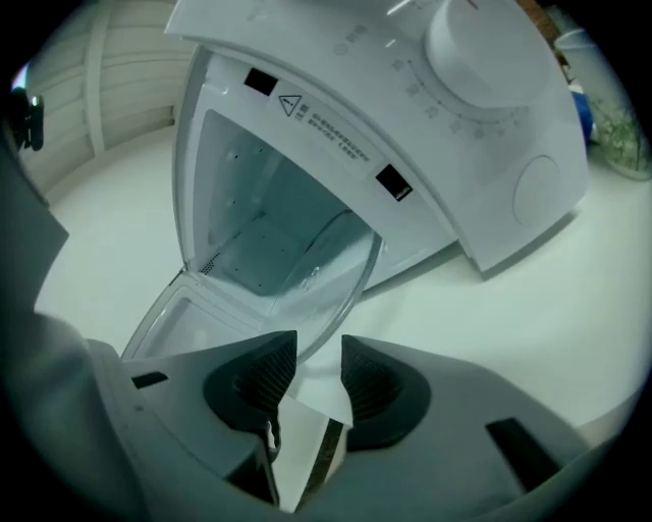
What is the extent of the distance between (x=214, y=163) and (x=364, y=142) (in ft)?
0.49

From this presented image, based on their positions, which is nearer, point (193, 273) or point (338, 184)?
point (338, 184)

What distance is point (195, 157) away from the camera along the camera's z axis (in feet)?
0.31

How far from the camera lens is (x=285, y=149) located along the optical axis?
85 mm

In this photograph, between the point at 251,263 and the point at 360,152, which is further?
the point at 251,263

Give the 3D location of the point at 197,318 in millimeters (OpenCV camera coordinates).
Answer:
(-234, 108, 223)

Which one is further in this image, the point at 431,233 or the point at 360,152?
the point at 431,233

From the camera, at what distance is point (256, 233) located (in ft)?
1.28

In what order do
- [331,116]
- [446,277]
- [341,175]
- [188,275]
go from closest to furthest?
[331,116] → [341,175] → [446,277] → [188,275]

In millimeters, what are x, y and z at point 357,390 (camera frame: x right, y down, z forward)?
(21, 87, 83)

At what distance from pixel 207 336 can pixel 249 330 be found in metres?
0.08

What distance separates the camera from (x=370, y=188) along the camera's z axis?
0.09 meters

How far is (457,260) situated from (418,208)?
6.7 centimetres

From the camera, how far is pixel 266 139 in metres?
0.08

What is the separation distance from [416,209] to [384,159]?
1.52 inches

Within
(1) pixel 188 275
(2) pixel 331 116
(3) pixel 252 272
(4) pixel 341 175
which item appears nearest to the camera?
(2) pixel 331 116

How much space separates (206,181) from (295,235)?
13.24 inches

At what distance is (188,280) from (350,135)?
336mm

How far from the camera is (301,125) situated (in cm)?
7.3

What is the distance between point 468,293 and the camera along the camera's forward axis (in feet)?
0.30

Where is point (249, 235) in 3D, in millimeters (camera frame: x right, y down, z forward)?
(-199, -63, 375)

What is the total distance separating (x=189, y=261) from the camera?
0.731ft

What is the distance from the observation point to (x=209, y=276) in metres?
0.26
